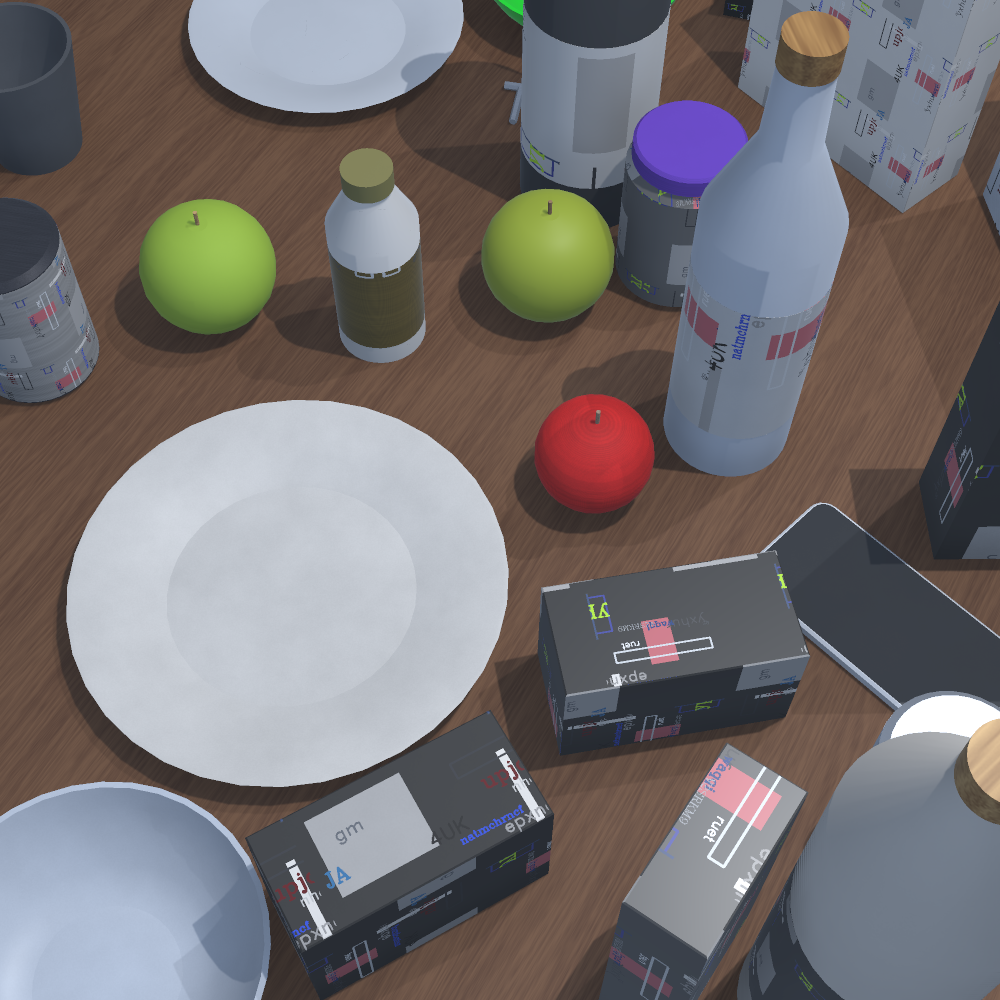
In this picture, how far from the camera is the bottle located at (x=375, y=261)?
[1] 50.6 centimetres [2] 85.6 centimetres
[2] 85.6 centimetres
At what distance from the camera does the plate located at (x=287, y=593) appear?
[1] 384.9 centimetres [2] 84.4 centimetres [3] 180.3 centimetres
[2] 84.4 centimetres
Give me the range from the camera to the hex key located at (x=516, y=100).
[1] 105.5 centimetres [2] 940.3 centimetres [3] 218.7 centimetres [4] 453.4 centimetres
[1] 105.5 centimetres
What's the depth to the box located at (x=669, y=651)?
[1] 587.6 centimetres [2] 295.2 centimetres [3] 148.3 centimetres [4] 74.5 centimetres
[4] 74.5 centimetres
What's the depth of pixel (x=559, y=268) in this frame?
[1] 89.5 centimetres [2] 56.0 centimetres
[1] 89.5 centimetres
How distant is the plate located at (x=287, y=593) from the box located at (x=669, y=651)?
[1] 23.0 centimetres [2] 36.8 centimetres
[1] 23.0 centimetres
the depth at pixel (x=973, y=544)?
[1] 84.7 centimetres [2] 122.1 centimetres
[1] 84.7 centimetres
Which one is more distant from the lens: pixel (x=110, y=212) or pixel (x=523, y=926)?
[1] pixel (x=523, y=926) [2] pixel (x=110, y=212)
[2] pixel (x=110, y=212)
